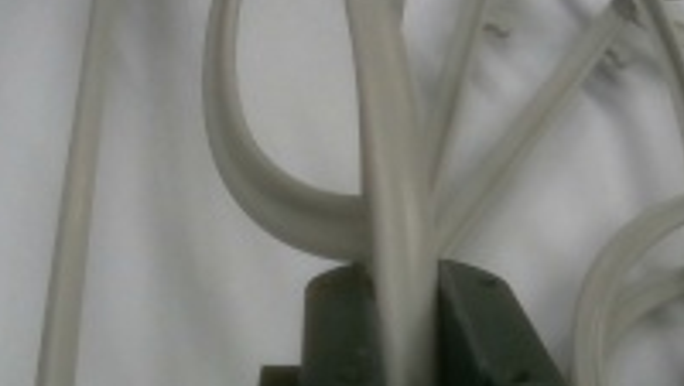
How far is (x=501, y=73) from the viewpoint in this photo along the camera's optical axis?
293mm

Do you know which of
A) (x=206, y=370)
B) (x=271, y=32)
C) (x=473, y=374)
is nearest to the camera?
(x=473, y=374)

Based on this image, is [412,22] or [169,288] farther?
[412,22]

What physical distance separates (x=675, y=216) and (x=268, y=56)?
6.13 inches

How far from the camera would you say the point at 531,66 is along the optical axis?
298 millimetres

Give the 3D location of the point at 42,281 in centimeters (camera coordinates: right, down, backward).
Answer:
(-9.0, 2.7, -21.9)

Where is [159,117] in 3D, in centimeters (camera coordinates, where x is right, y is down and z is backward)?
(-6.3, -2.5, -26.0)

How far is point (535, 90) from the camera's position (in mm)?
292

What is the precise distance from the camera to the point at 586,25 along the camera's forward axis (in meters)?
0.315

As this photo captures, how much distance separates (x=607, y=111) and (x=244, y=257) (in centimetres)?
15.2

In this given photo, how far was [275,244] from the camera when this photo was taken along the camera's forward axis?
23.7cm

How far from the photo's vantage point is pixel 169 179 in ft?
0.806

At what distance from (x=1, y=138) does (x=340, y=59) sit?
0.123 metres

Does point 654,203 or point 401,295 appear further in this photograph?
point 654,203

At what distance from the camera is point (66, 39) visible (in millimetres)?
274

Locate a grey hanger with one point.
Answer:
(395, 206)

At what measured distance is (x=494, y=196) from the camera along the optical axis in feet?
0.841

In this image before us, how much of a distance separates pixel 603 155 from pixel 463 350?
0.214 meters
